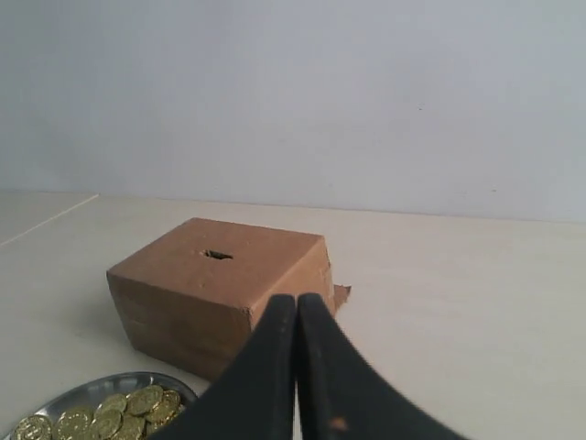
How much is the distance from pixel column 80, row 82 to the box near column 220, row 289 (inches)?
Answer:
29.1in
Could you estimate how far the box near column 220, row 289 is from the camera (inches)?
Answer:
16.1in
Pick the farther one: pixel column 401, row 151 or pixel column 161, row 140.
Answer:
pixel column 161, row 140
